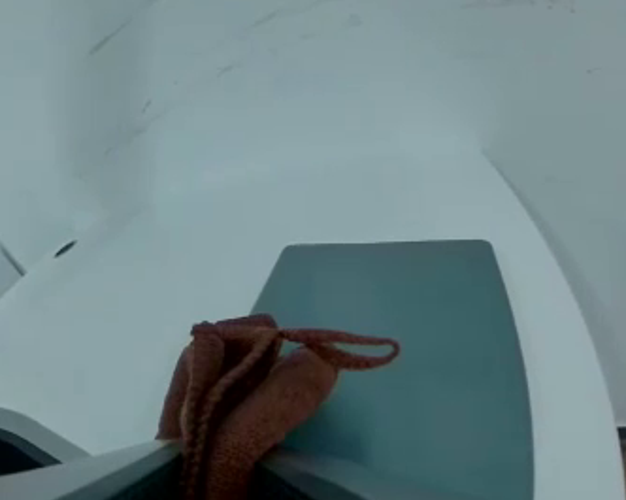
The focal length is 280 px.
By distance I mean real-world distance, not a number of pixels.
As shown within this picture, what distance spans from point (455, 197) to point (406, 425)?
0.22m

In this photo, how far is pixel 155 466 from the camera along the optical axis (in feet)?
0.19

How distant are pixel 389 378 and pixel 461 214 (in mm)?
174

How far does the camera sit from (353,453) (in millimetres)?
104

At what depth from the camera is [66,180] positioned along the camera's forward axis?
52.5 cm

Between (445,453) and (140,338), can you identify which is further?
(140,338)

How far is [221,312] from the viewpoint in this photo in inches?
8.05

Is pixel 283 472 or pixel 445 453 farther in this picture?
pixel 445 453

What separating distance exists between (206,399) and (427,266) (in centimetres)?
15.6

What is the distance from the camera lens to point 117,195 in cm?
52.3

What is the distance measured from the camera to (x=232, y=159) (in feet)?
1.44

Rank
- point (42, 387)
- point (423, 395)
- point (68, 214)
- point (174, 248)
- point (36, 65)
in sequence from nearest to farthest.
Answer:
point (423, 395) < point (42, 387) < point (174, 248) < point (36, 65) < point (68, 214)

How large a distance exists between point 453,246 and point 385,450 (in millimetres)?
140

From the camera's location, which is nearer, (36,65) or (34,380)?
(34,380)

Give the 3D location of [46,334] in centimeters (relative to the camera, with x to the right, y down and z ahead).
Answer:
(-31.5, 9.3, 23.3)

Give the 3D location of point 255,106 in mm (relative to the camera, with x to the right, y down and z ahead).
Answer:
(-71, -204, 390)

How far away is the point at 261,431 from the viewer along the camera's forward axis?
0.08 metres

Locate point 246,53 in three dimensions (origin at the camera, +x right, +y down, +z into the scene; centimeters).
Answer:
(-7.2, -26.5, 35.1)

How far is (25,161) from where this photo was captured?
0.51 metres

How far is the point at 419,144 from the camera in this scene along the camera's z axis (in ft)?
1.24

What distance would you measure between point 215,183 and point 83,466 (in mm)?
464

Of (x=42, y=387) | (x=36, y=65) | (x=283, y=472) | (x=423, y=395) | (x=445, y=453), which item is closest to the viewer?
(x=283, y=472)

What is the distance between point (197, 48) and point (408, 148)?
31.3 centimetres
